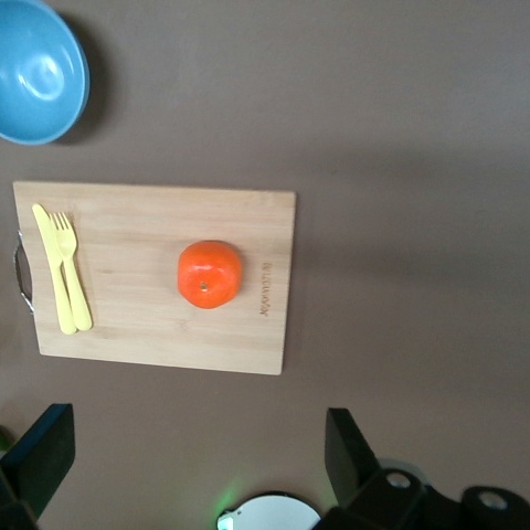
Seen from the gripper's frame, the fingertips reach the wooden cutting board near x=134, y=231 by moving one hundred one millimetres left, seventy-seven millimetres up and three hundred fifty-two millimetres forward.
